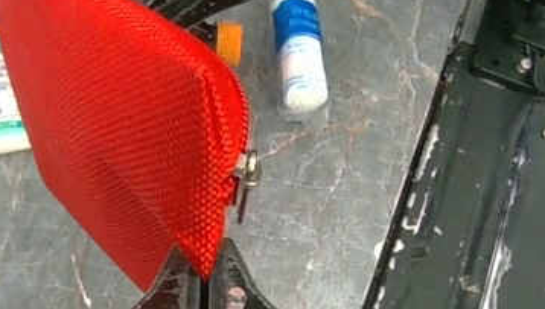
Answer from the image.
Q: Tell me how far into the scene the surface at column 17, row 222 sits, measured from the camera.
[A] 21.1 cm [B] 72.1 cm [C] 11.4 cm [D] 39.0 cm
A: D
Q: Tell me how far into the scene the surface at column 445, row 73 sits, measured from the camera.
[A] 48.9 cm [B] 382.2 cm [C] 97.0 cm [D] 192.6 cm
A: A
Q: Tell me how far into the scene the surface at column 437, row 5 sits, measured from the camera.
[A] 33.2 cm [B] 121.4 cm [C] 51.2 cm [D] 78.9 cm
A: C
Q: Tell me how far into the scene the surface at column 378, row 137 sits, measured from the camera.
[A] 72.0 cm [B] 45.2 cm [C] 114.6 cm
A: B
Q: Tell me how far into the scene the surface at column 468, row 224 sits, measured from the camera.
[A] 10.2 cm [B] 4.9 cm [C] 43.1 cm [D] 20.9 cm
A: C
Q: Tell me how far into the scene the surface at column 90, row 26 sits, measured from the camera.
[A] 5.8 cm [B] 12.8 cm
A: B
